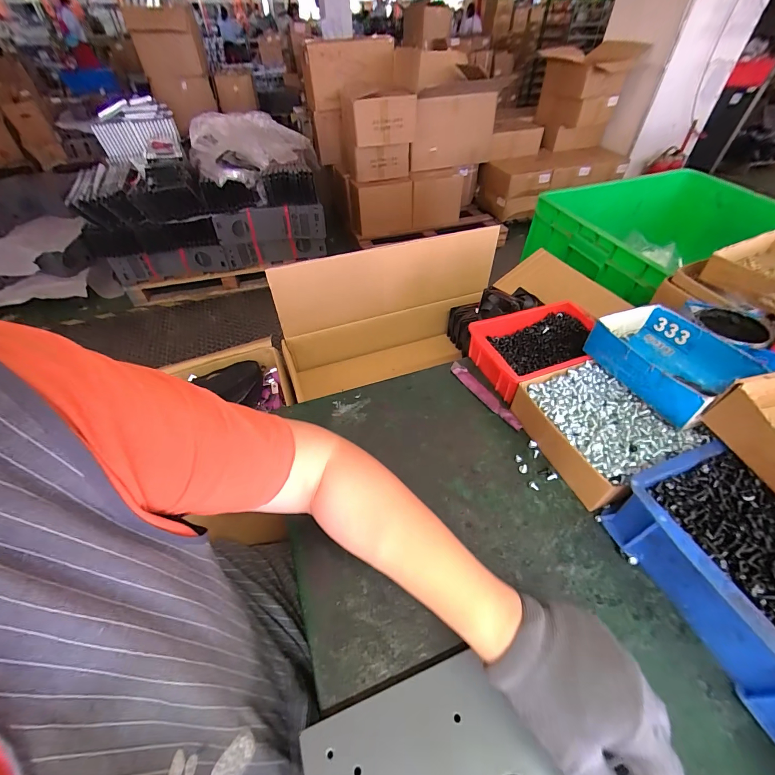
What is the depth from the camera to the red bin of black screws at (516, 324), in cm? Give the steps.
Edge pixels: (479, 370), (582, 310)
Actual size across the line of sight ~ 18.3 cm
Apparent size = sqrt((582 - 479)**2 + (370 - 310)**2) = 119 px
Focal length ~ 350 px
Depth = focal length * actual size / apparent size = 350 * 18.3 / 119 = 53.8 cm
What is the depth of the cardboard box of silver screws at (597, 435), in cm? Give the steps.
Edge pixels: (531, 379), (621, 494)
Actual size across the line of sight ~ 18.1 cm
Apparent size = sqrt((621 - 531)**2 + (494 - 379)**2) = 146 px
Depth = focal length * actual size / apparent size = 350 * 18.1 / 146 = 43.4 cm
